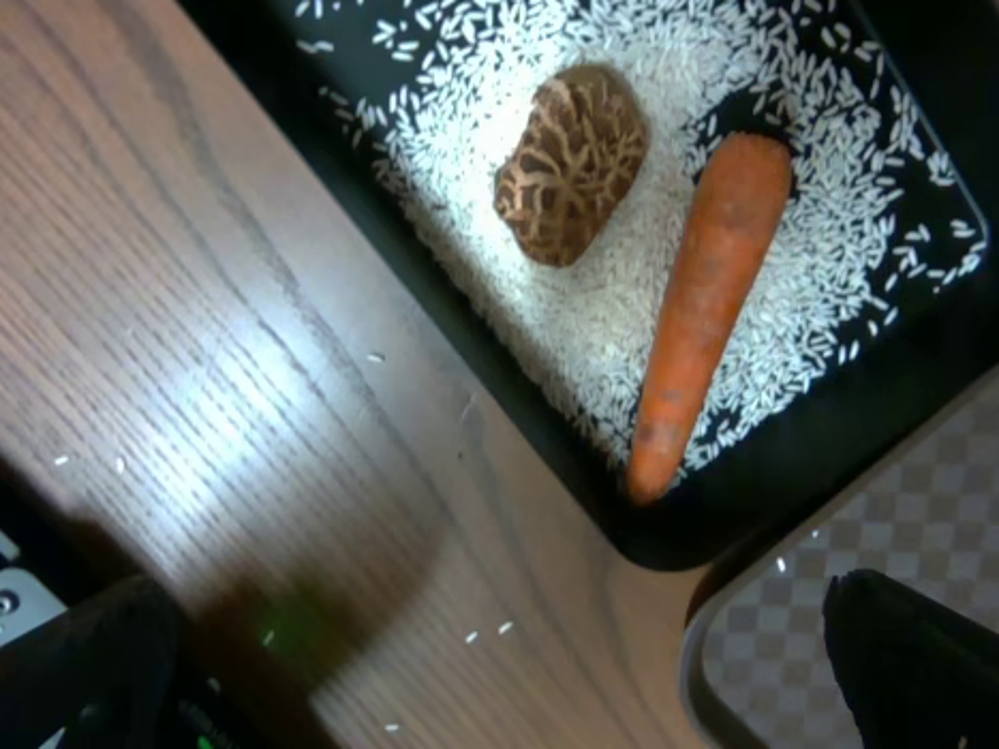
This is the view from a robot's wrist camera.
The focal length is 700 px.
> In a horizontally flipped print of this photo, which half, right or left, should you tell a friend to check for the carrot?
Left
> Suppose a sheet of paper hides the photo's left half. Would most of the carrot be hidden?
No
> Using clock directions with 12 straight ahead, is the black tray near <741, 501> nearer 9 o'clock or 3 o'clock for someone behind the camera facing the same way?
3 o'clock
